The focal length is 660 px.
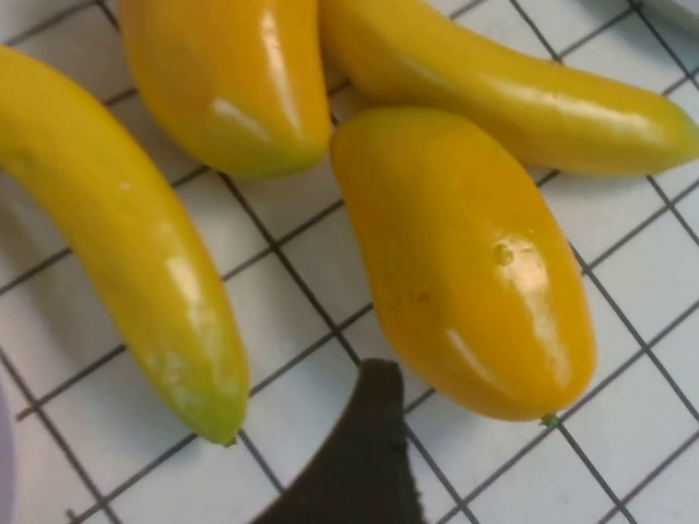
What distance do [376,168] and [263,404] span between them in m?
0.092

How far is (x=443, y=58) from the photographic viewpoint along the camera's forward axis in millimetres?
235

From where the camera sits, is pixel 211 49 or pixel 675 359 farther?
pixel 675 359

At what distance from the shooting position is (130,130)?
24.8cm

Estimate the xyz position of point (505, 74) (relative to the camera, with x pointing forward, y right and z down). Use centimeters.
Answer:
(23.7, 5.7, -7.0)

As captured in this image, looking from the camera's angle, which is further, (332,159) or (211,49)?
(332,159)

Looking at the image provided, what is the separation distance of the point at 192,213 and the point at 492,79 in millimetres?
118

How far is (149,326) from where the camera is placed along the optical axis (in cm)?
20.4

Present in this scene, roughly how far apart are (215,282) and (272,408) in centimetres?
5.1

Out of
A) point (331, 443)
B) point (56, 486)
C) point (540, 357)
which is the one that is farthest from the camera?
point (56, 486)

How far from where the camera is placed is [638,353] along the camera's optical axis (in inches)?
10.21

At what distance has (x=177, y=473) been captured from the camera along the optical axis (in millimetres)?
227

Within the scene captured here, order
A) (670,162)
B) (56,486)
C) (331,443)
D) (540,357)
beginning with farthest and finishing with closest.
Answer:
(670,162) → (56,486) → (540,357) → (331,443)

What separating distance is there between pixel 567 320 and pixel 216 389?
0.361 ft

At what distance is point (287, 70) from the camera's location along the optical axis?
20.7cm

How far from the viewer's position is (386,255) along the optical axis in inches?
8.29

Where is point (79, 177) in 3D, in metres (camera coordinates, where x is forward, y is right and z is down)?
(0.206, -0.082, -0.029)

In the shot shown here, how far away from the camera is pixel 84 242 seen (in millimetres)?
206

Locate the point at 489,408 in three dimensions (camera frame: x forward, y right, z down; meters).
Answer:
(0.203, 0.044, 0.043)

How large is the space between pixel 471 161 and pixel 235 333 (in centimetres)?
9.5

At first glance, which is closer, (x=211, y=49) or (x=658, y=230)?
(x=211, y=49)

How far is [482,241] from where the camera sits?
19.8 centimetres

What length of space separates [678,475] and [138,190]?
223 mm
